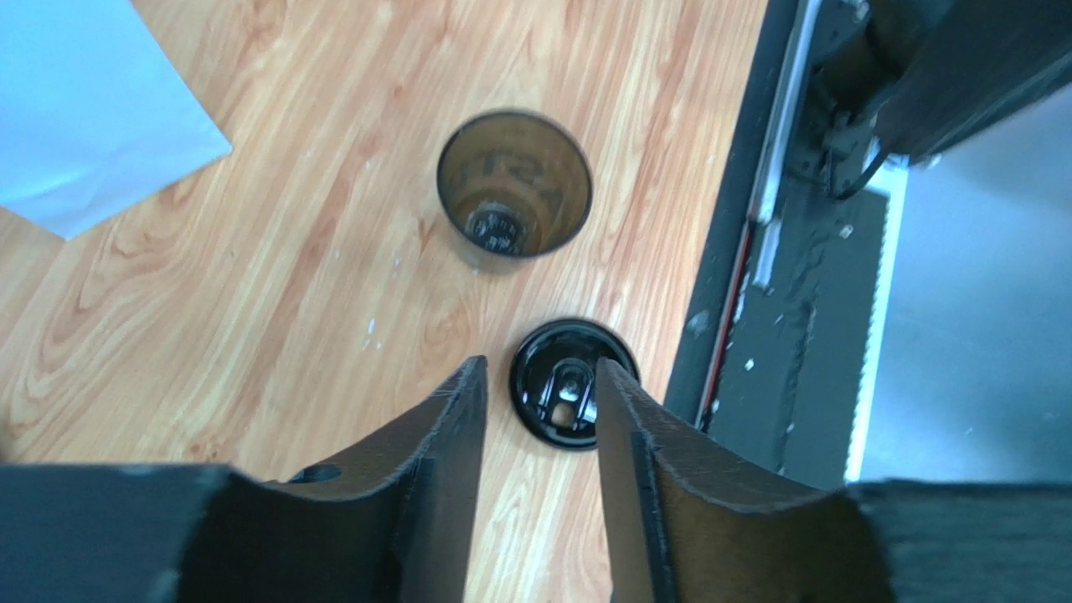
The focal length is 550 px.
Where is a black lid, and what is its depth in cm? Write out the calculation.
Location: (553, 367)
Edges: (533, 433), (602, 327)
Span in pixels = √((602 − 533)² + (433 − 327)²) = 126 px
True span ≈ 8.6 cm
Depth = focal length × true span / span in pixels = 550 × 8.6 / 126 = 37.5 cm
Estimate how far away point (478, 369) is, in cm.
13.2
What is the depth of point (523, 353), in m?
0.365
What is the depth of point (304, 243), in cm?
36.4
